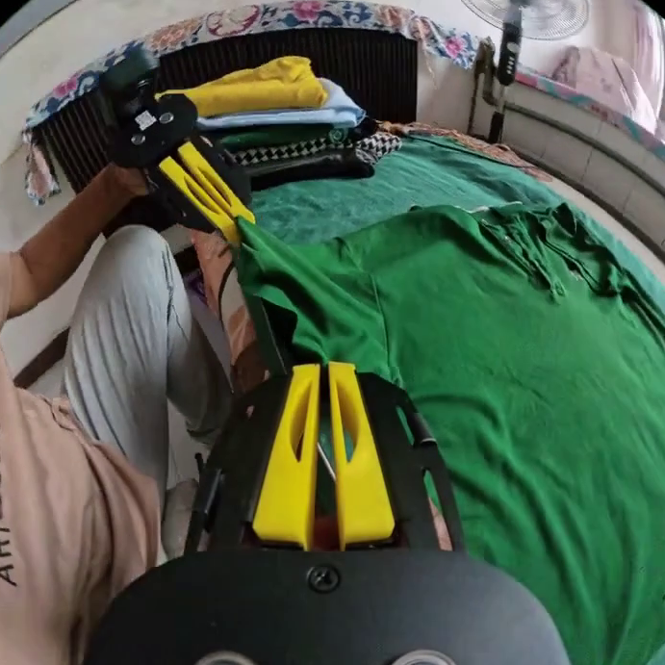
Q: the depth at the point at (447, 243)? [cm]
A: ~49.7 cm
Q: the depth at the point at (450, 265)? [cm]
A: ~46.6 cm
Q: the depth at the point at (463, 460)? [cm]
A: ~28.0 cm
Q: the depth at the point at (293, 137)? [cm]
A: ~65.6 cm
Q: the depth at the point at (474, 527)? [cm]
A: ~22.9 cm
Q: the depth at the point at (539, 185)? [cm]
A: ~74.8 cm
